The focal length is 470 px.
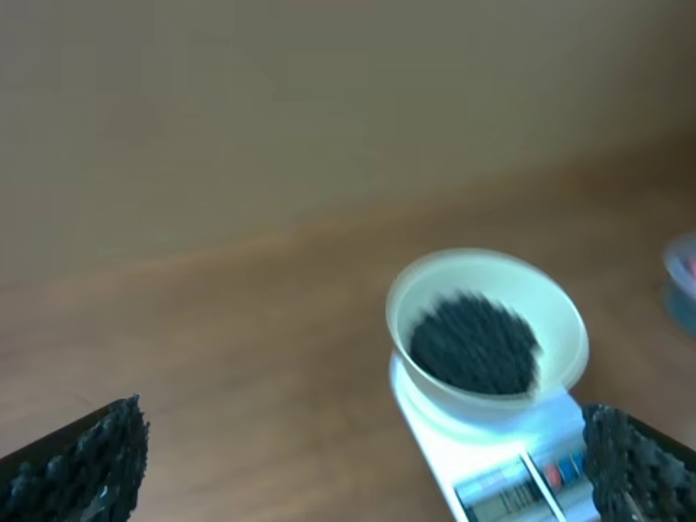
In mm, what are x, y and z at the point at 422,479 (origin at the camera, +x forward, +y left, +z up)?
(405, -65, -190)

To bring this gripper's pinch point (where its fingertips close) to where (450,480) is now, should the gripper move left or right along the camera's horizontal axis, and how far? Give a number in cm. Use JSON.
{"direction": "right", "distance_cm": 7.9}

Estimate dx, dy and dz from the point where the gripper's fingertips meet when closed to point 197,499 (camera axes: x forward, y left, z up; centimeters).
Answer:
(30.7, 13.1, -16.7)

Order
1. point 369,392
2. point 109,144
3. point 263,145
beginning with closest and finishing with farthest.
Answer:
point 369,392
point 109,144
point 263,145

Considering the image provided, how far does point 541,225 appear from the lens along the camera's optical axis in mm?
653

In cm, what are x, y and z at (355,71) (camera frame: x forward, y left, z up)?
(57.1, -1.0, 22.9)

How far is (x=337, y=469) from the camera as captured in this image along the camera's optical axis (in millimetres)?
416

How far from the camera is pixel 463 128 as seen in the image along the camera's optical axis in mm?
677

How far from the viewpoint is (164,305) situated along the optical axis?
0.568 meters

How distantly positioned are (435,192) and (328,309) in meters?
0.282

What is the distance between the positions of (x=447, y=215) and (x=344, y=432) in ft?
1.177

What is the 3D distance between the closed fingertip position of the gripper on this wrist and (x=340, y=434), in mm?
368

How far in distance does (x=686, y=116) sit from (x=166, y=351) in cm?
94.5

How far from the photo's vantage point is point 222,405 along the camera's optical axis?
46.7 cm

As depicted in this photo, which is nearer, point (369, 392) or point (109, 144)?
point (369, 392)

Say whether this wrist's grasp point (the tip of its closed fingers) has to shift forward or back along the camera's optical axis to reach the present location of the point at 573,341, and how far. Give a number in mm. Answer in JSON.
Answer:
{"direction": "forward", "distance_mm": 300}

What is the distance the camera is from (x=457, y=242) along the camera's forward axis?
0.632 meters

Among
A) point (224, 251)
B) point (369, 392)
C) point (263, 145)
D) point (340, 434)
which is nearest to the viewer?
point (340, 434)

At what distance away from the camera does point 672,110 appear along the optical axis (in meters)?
0.802

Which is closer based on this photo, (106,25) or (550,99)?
(106,25)

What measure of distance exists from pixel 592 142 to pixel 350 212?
0.448 meters

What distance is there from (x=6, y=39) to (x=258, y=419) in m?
0.421

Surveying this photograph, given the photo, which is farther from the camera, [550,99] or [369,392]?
[550,99]

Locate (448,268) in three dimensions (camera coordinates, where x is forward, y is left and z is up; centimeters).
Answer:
(46.3, -10.1, -0.8)

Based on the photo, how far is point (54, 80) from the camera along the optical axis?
0.478 m

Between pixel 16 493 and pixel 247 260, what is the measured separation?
0.564 metres

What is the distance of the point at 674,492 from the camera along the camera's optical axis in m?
0.068
